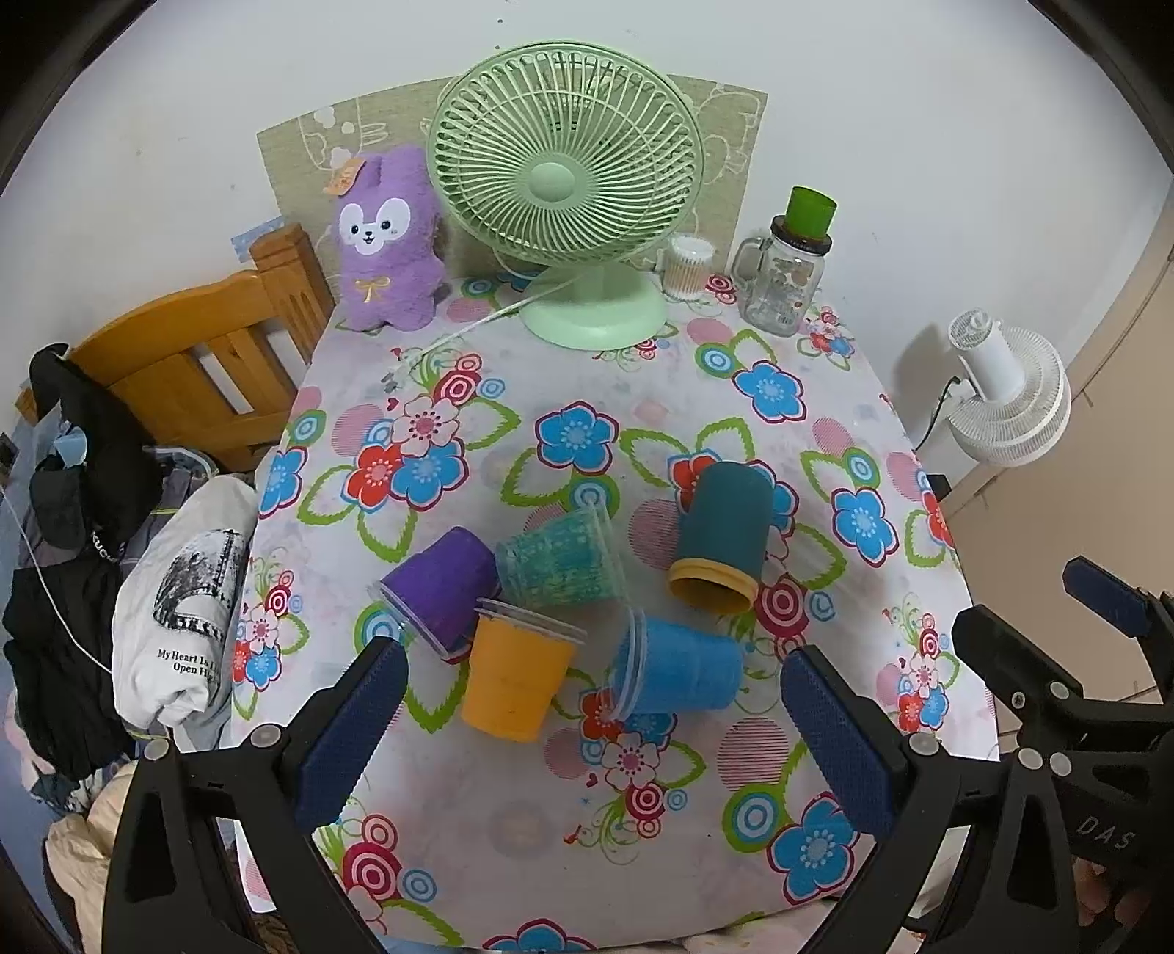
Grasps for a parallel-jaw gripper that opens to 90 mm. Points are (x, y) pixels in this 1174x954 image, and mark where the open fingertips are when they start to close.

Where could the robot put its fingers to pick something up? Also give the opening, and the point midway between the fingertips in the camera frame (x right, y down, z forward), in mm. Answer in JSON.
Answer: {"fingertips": [[671, 517], [773, 553]], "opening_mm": 87, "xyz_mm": [103, 19, 342]}

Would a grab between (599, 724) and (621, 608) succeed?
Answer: No

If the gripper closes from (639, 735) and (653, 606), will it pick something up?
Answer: Yes

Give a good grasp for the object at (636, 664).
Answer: [[663, 737], [677, 605]]

